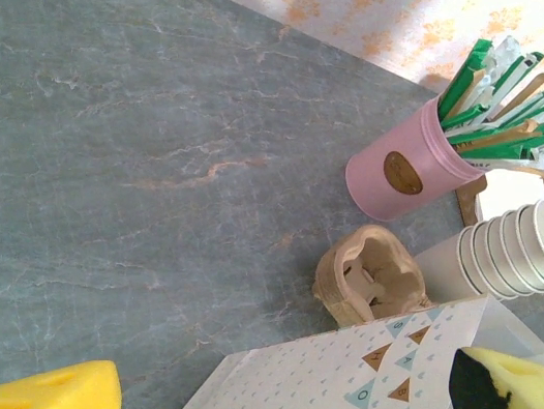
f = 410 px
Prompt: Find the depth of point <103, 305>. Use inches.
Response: 13.7 inches.

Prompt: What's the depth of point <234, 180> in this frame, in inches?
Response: 18.2 inches.

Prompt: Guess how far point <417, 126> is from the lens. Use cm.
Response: 44.7 centimetres.

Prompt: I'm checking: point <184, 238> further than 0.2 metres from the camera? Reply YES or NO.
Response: YES.

